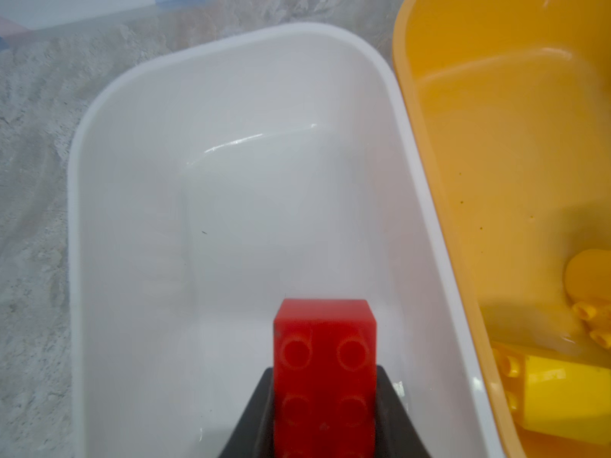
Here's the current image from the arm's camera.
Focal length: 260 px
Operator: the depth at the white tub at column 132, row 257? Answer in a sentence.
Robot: From the lens, the white tub at column 132, row 257 is about 14.9 cm away.
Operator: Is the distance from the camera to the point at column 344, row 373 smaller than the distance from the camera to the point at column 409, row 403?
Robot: Yes.
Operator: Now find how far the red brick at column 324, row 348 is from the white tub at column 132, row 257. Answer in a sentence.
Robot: A string stretched from the white tub at column 132, row 257 to the red brick at column 324, row 348 would measure 12.7 cm.
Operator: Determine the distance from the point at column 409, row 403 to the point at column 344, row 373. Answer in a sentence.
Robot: The estimated distance from the point at column 344, row 373 to the point at column 409, row 403 is 10.3 cm.
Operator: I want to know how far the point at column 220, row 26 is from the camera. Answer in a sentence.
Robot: The image puts the point at column 220, row 26 at a depth of 22.1 cm.
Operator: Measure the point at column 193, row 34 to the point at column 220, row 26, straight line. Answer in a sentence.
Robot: The 3D distance between the point at column 193, row 34 and the point at column 220, row 26 comes to 2.4 cm.
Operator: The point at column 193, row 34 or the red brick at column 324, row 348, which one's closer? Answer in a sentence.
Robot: When the red brick at column 324, row 348 and the point at column 193, row 34 are compared by distance to the camera, the closer is the red brick at column 324, row 348.
